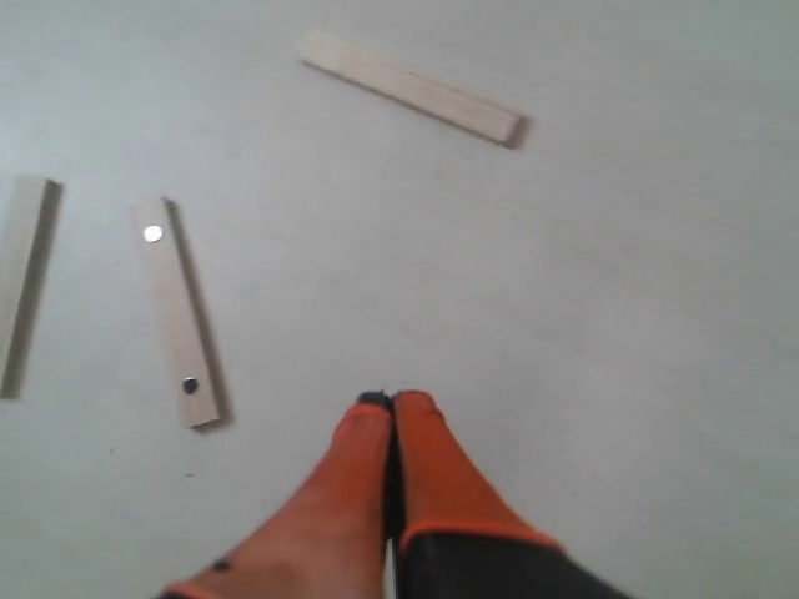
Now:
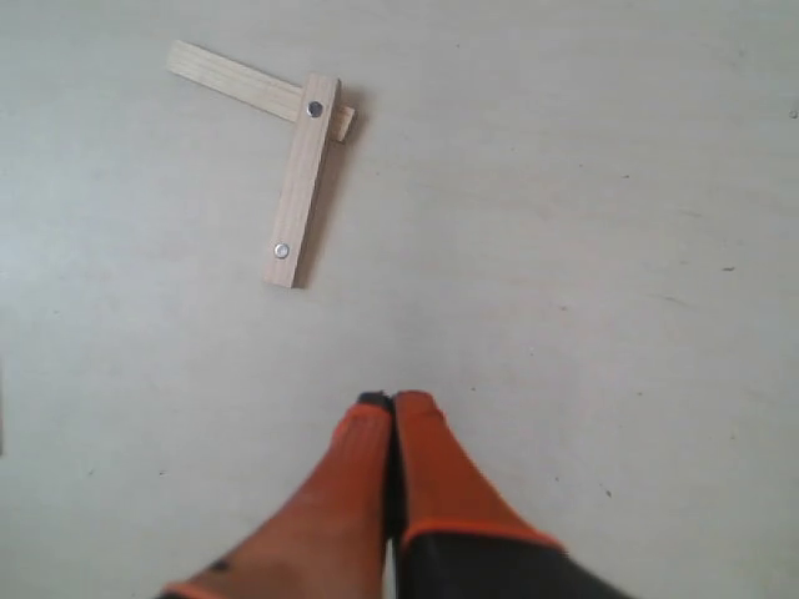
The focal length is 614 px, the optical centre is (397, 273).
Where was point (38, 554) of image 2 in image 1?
[23, 523]
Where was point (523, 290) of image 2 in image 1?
[655, 388]
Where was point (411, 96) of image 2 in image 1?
[579, 135]
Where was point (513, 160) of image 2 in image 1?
[680, 238]
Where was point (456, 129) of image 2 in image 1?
[622, 185]
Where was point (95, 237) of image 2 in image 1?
[185, 191]
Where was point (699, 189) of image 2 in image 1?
out of view
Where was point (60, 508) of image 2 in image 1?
[63, 479]
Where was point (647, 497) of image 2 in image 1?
out of view
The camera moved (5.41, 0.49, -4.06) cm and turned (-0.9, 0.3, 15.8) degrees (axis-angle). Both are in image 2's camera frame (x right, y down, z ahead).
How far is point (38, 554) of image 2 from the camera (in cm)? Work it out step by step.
In image 1: (23, 523)
Lens distortion: small
Without the rotation = (23, 523) rotated by (0.9, -0.3, -15.8) degrees = (102, 605)
Parallax in x = 102 − 38 = 64 px
Pixels from centre = 102 − 397 = -295 px
Depth = (focal length × move right − pixels from centre × move ahead) ÷ parallax = (614 × 5.41 − (-295) × (-4.06)) ÷ 64 = (3321.74 − 1197.7) ÷ 64 = 2124.04 ÷ 64 = 33.2 cm
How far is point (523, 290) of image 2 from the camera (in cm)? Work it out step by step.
In image 1: (655, 388)
Lens distortion: small
Without the rotation = (655, 388) rotated by (0.9, -0.3, -15.8) degrees = (671, 304)
Parallax in x = 671 − 523 = 148 px
Pixels from centre = 671 − 397 = 274 px
Depth = (focal length × move right − pixels from centre × move ahead) ÷ parallax = (614 × 5.41 − 274 × (-4.06)) ÷ 148 = (3321.74 − (-1112.44)) ÷ 148 = 4434.18 ÷ 148 = 30.0 cm
